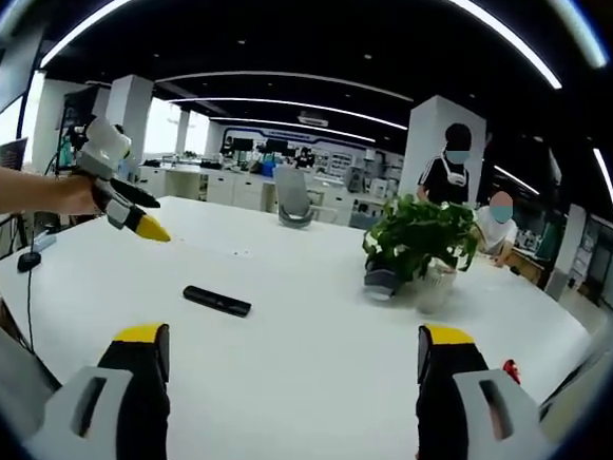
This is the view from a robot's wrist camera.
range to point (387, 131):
443.0 cm.
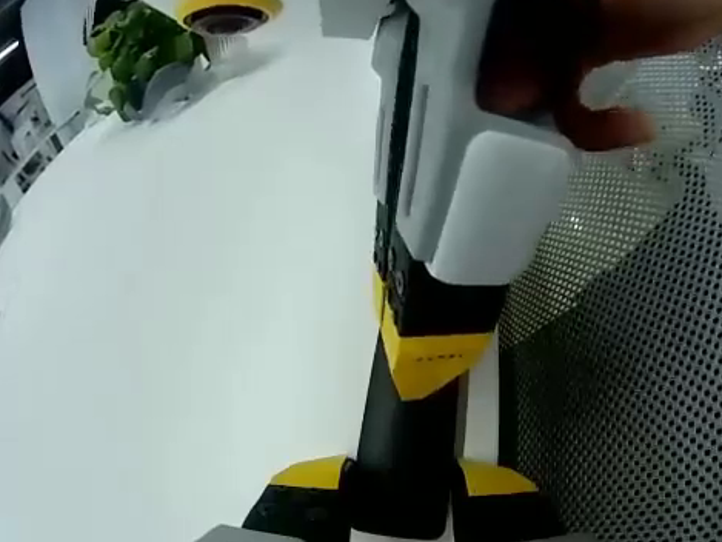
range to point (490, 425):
12.2 cm.
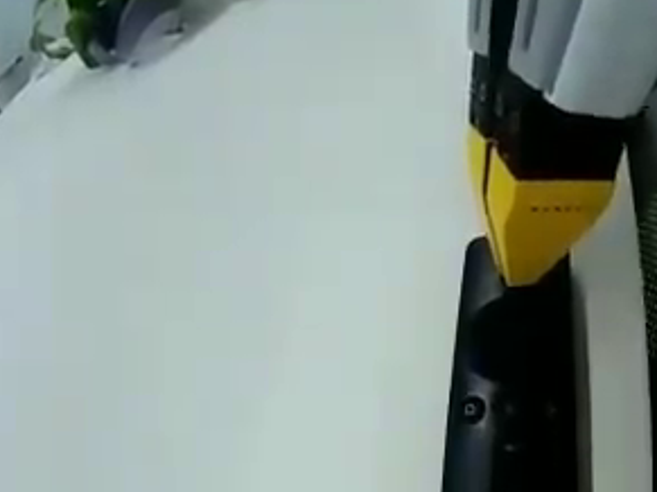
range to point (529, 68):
8.9 cm.
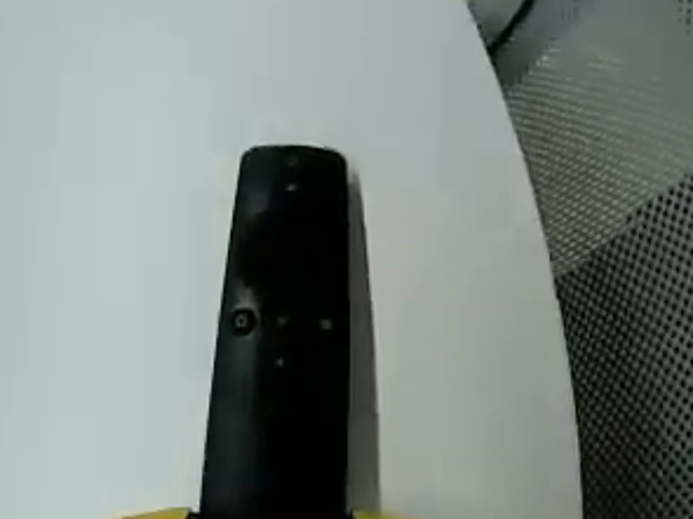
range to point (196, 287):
16.6 cm.
